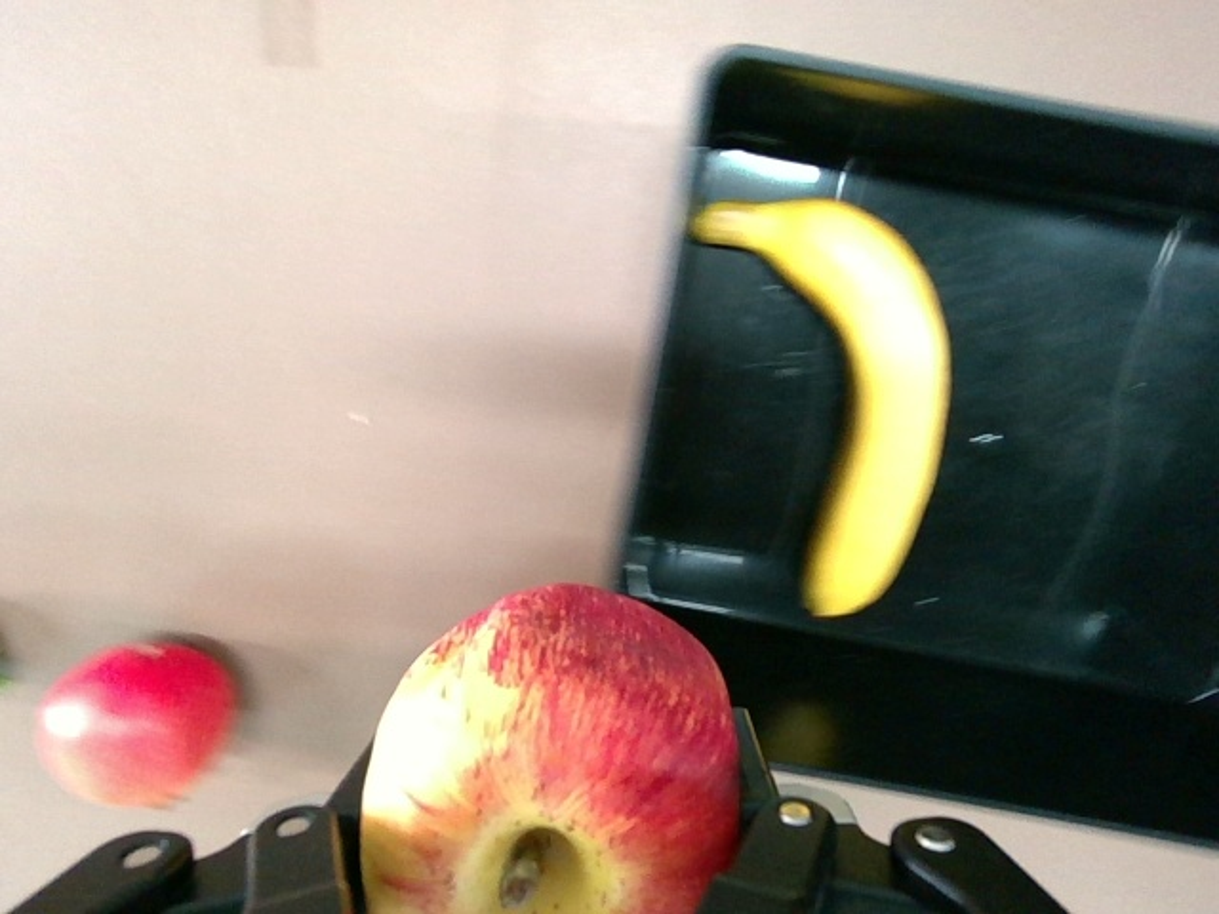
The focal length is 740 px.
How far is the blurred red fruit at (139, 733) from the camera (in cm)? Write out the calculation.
Actual size: about 7.7 cm
Opposite edges: (139, 644), (139, 806)
Apparent size = 806 - 644 = 162 px
Depth = focal length * actual size / apparent size = 740 * 7.7 / 162 = 35.2 cm
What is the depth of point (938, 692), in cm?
34.3
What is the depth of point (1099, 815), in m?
0.282
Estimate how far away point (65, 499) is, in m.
0.378
